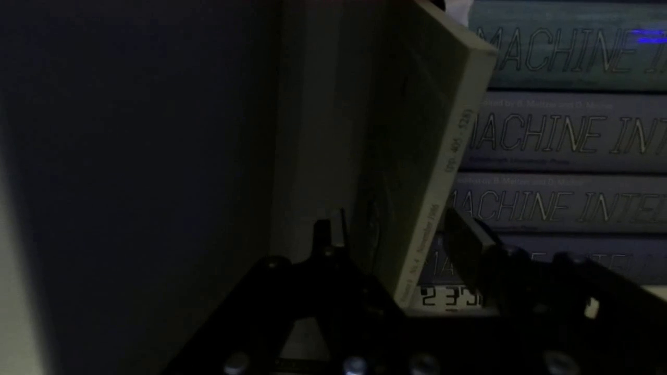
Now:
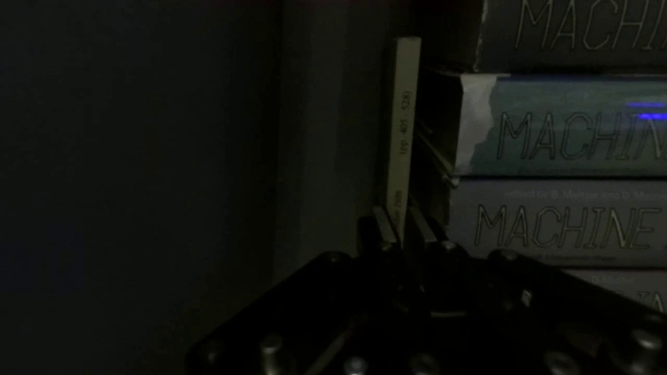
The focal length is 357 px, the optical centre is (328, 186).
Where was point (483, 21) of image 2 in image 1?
out of view
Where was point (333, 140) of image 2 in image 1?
[330, 82]
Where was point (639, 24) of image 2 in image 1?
out of view
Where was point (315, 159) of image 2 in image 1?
[312, 99]
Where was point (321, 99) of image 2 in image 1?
[319, 40]
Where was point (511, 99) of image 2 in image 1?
[486, 15]
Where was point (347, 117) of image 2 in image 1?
[343, 59]
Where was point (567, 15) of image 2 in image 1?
out of view
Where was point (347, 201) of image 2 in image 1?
[342, 141]
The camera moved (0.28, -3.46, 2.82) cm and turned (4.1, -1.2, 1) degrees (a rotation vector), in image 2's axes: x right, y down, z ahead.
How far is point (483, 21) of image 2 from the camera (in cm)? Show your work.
Match in image 1: out of view, so can't triangulate
Estimated depth ~ 13.7 cm
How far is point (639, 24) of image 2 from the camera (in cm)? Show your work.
Match in image 1: out of view, so can't triangulate
Estimated depth ~ 13.5 cm
